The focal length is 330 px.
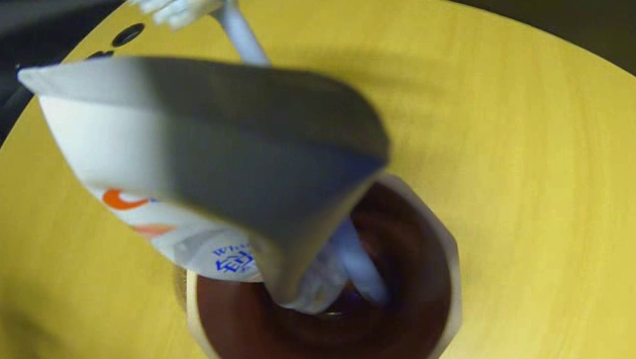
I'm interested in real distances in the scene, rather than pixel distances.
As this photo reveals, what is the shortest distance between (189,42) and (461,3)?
1.015 feet

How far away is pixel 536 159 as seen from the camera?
212mm

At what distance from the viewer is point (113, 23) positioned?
0.383 meters

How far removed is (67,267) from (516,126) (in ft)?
1.367

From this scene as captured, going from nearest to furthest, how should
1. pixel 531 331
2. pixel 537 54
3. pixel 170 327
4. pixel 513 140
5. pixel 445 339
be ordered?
pixel 445 339 → pixel 531 331 → pixel 170 327 → pixel 513 140 → pixel 537 54

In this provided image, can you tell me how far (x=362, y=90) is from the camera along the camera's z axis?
258mm

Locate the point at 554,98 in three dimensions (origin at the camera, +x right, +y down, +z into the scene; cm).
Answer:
(21.8, -9.5, 23.5)

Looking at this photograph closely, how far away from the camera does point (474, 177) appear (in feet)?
0.699

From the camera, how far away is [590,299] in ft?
0.522

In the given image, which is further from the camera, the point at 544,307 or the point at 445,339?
the point at 544,307

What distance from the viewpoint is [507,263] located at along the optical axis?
0.602ft

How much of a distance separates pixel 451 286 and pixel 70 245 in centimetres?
31.0

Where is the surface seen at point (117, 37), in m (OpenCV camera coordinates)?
(-0.282, -0.241, 0.357)

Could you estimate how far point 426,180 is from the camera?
21.7cm

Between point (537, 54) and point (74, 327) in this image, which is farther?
point (537, 54)

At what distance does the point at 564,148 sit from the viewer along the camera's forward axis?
0.700ft

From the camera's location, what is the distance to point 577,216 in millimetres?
188

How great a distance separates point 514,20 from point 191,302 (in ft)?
1.381

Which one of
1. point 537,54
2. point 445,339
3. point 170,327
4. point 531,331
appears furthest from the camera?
point 537,54

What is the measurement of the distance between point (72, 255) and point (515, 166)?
1.262 ft

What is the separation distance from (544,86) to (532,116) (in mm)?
54

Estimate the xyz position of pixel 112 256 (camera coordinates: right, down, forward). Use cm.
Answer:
(-17.2, 6.6, 22.3)

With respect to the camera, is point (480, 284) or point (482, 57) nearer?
point (480, 284)
